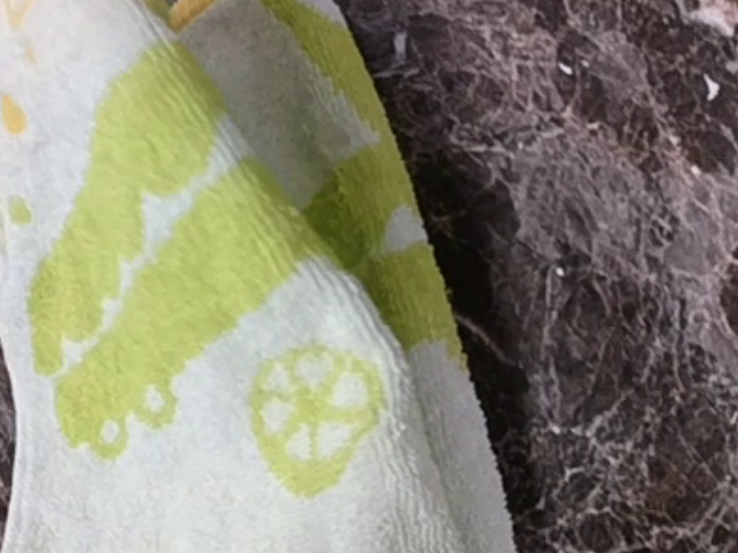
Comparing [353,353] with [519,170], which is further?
[519,170]

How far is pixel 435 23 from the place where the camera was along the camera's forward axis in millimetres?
165

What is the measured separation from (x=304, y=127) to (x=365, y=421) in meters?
0.078

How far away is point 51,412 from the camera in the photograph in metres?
0.159

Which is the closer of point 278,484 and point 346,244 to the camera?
point 278,484

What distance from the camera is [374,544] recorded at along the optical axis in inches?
4.31

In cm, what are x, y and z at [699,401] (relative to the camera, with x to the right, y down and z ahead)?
(6.6, 2.4, 11.6)

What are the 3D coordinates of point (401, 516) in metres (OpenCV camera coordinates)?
(0.006, 0.042, 0.109)

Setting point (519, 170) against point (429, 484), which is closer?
point (429, 484)

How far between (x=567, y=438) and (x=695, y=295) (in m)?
0.039

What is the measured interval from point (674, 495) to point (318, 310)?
7.9 cm

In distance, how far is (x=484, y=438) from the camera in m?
0.124

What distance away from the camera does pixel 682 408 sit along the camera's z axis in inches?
4.60

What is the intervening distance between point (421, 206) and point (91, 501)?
0.112 metres

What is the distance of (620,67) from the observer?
141 mm

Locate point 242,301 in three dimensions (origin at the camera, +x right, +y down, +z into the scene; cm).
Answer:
(-2.5, 0.5, 12.5)

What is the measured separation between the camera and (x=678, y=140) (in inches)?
5.16

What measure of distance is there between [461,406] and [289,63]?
99mm

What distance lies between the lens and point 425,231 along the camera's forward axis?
141 mm

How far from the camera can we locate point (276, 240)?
119 millimetres

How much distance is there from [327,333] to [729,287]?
0.082 m
